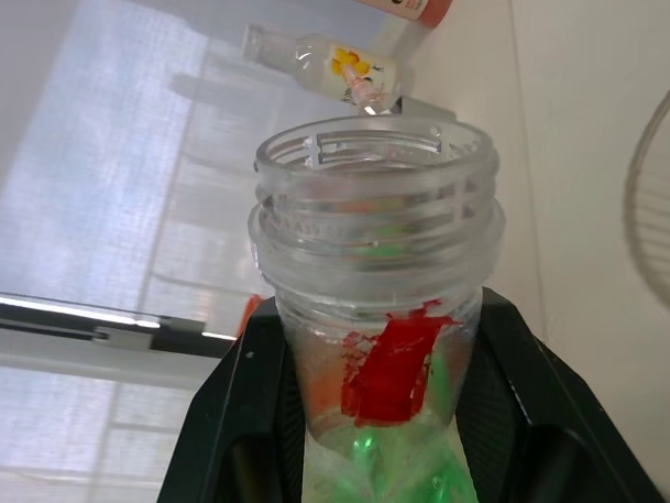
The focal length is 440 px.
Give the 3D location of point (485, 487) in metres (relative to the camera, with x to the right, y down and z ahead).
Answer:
(0.024, 0.038, 0.070)

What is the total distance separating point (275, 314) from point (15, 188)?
768 millimetres

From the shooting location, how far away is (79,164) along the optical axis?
704 millimetres

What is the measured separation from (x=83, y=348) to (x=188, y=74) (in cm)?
50.6

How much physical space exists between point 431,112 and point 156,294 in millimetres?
528

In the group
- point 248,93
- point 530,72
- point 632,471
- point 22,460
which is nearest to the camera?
point 632,471

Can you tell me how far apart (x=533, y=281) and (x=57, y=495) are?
66.8 centimetres

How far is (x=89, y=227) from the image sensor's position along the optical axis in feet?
2.300

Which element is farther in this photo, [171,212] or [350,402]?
[171,212]

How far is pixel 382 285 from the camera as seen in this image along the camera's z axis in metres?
0.062

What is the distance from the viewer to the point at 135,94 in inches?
29.88

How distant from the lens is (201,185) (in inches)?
30.51

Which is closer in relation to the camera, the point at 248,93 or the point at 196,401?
the point at 196,401

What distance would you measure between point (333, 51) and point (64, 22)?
1.762 feet

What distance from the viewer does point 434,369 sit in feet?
0.220

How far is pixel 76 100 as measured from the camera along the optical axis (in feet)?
2.366

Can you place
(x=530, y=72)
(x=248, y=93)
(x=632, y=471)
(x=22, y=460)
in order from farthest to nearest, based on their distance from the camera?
(x=248, y=93) → (x=22, y=460) → (x=530, y=72) → (x=632, y=471)

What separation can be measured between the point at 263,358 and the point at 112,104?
2.656ft

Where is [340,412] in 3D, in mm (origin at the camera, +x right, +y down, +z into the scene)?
(1, 26, 71)

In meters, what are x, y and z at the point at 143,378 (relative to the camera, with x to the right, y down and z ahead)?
(-0.287, 0.190, 0.653)

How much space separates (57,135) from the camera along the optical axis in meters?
0.701

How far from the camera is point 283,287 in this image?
6.7 centimetres
